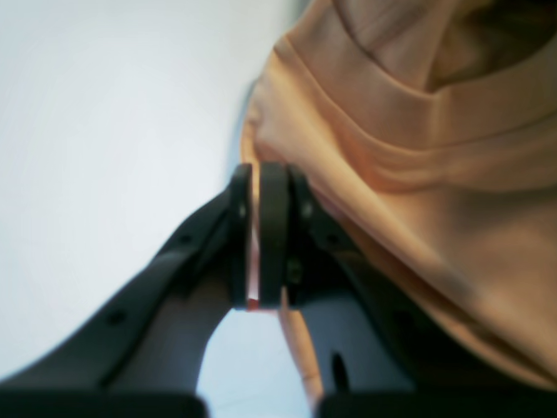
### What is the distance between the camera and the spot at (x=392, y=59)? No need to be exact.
14 centimetres.

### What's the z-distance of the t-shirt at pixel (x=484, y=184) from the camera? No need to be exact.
15 centimetres.

